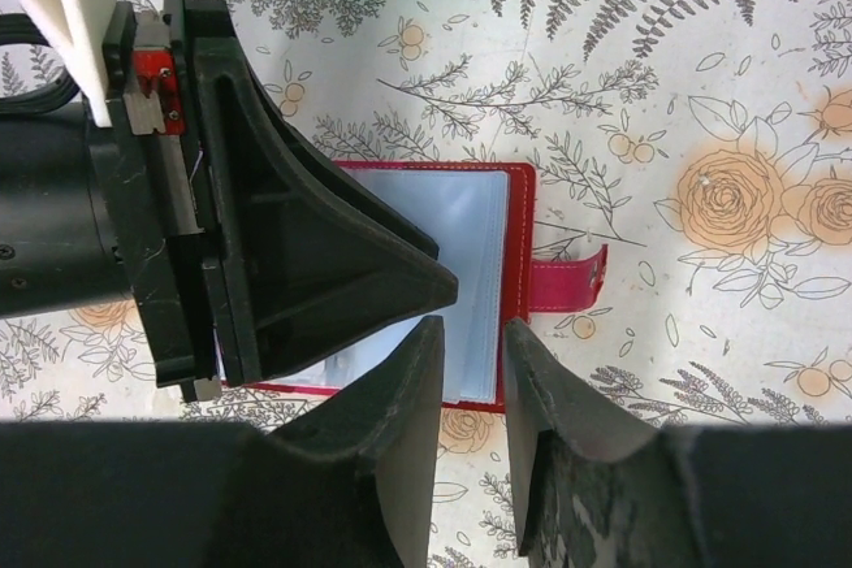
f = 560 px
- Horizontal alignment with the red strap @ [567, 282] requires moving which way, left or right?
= right
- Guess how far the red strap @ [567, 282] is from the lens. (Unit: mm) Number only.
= 228
